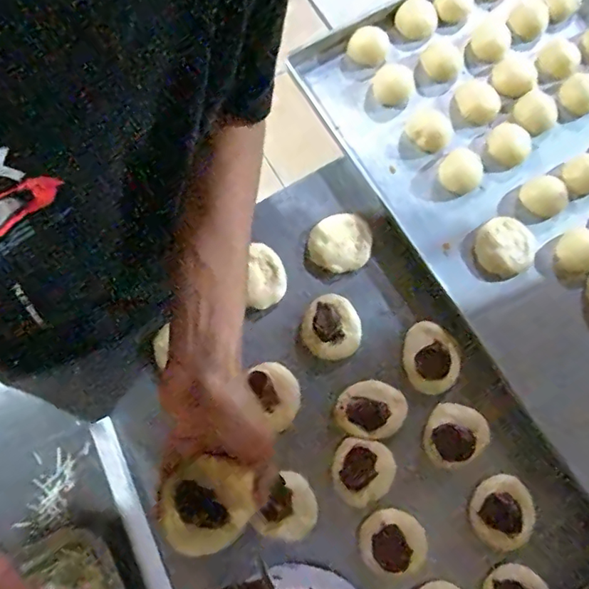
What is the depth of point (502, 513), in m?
0.545
